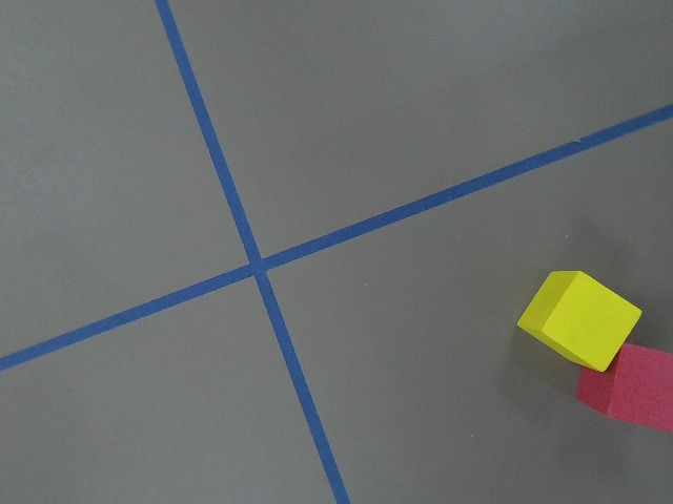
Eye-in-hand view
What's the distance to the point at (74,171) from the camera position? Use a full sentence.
From where the picture was taken, the point at (74,171) is about 39.2 centimeters away.
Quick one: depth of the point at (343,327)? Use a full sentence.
The picture puts the point at (343,327) at a depth of 37.7 centimeters.
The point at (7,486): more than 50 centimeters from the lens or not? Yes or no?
No
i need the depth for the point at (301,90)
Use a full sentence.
The camera sees the point at (301,90) at a depth of 38.7 centimeters.
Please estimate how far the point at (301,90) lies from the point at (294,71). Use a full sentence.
A straight line from the point at (301,90) to the point at (294,71) would be 1.6 centimeters long.
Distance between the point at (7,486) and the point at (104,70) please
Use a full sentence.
As the crow flies, the point at (7,486) to the point at (104,70) is 34.1 centimeters.
